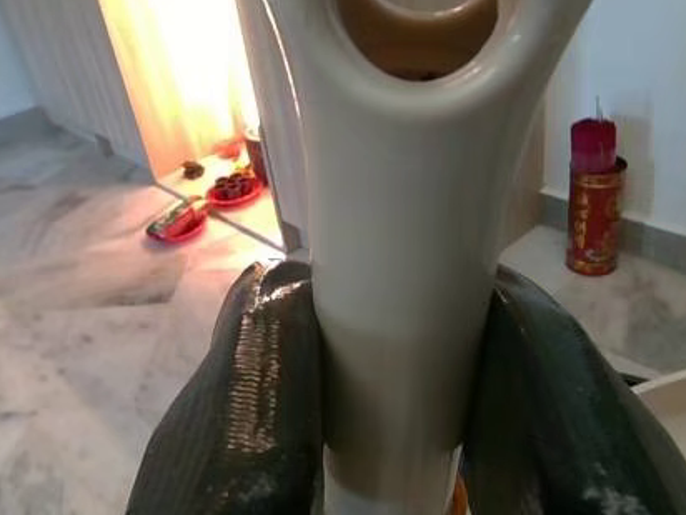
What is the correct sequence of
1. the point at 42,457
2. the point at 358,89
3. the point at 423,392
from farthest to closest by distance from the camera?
1. the point at 42,457
2. the point at 423,392
3. the point at 358,89

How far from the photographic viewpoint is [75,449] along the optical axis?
1.14 metres

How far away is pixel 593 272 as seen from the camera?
4.328 feet

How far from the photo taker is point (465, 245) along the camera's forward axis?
0.229 ft

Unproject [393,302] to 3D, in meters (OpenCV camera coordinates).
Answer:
(0.005, 0.005, 0.071)

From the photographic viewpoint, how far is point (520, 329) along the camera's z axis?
7.8cm

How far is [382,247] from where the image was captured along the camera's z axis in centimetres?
6.8

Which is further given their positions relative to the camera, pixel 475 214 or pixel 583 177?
pixel 583 177

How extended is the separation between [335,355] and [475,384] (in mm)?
19

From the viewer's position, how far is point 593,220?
125.4 centimetres

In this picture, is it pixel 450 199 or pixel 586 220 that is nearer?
pixel 450 199

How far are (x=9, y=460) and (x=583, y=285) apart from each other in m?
1.08

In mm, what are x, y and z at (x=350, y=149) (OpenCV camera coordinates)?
(1, -10, 63)

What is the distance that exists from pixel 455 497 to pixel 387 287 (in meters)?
0.05

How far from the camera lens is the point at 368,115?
0.06 meters

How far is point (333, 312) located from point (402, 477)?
0.096ft

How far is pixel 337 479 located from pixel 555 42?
0.200 feet

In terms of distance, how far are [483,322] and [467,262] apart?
1.4 centimetres

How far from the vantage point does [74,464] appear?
110.8cm

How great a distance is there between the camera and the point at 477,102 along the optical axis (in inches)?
2.36

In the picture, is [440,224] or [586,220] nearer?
[440,224]

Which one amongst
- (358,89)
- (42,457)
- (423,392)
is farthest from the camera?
(42,457)

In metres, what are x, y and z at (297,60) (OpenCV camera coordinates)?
(-0.004, -0.018, 0.062)
